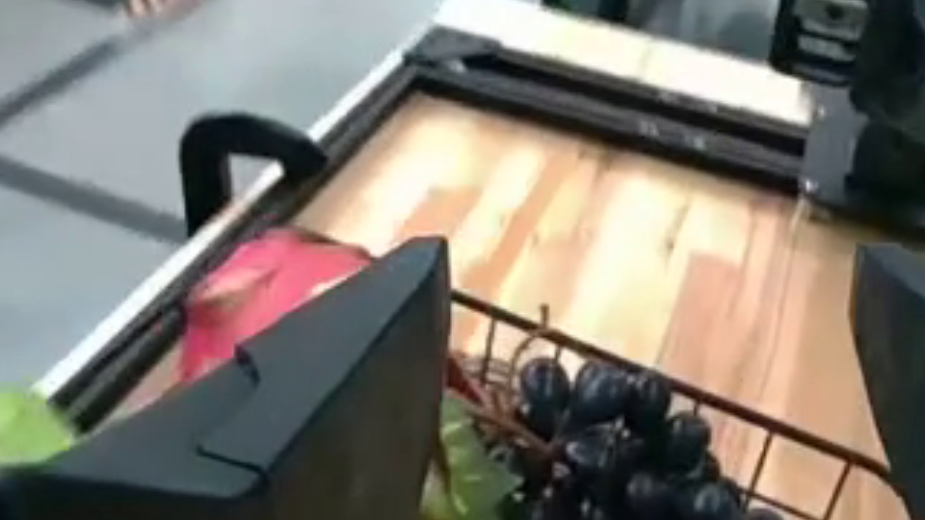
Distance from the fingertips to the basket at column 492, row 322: 42.1 cm.
